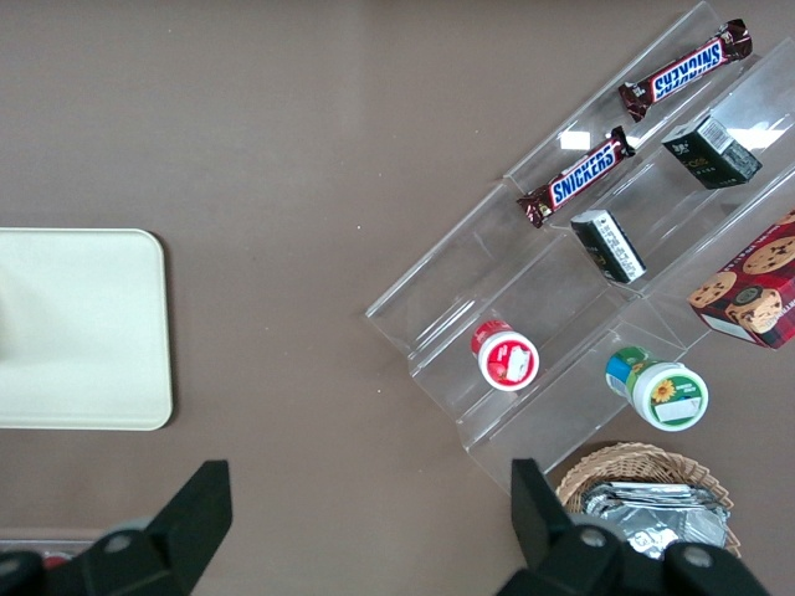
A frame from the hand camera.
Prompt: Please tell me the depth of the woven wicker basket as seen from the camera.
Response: about 617 millimeters

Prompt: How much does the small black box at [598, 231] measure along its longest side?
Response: about 75 millimeters

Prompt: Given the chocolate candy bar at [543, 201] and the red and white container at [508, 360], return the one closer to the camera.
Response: the red and white container

